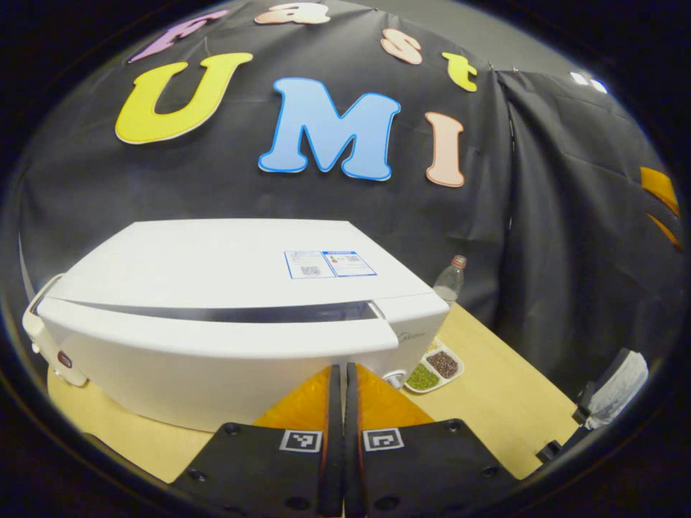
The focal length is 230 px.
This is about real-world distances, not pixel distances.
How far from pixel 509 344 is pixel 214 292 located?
111.8 centimetres

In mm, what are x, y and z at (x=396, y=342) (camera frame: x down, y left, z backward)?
(67, -36, -150)

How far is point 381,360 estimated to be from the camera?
0.496ft

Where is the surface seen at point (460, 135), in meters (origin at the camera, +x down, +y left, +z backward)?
(-0.517, -0.427, -0.656)

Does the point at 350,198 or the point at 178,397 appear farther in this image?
the point at 350,198

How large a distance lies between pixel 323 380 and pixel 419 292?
0.141 metres

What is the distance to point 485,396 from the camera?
0.349m

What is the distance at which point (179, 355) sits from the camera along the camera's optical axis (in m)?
0.105

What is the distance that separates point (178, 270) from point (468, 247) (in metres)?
0.876

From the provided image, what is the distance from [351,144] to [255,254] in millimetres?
479

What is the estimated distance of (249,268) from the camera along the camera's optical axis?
21.4 cm

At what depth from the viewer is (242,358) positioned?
0.118m

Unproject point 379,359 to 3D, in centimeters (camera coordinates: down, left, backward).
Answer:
(8.2, -2.5, -15.0)

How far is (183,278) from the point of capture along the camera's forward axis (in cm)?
17.4

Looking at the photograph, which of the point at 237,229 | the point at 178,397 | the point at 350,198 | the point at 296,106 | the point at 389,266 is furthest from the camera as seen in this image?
the point at 350,198

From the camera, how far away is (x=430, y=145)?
63.4 cm

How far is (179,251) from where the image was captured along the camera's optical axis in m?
0.220

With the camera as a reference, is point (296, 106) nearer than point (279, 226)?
No

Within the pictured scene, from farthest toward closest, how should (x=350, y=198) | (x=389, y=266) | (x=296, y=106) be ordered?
(x=350, y=198) > (x=296, y=106) > (x=389, y=266)

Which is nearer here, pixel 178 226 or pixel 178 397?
pixel 178 397

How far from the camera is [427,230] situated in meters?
0.729

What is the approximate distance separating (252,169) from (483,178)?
31.87 inches

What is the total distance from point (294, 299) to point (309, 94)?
58.0 cm
